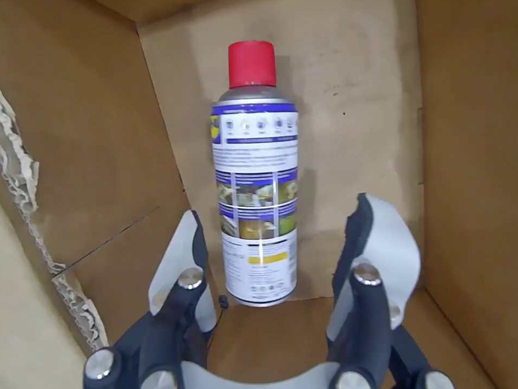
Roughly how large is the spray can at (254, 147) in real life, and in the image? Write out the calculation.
True span ≈ 17.2 cm
Edges: (254, 40), (254, 305)
Span in pixels = 305 - 40 = 265 px
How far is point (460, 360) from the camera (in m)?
0.181
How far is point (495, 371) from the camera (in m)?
0.158
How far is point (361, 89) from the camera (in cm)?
20.5
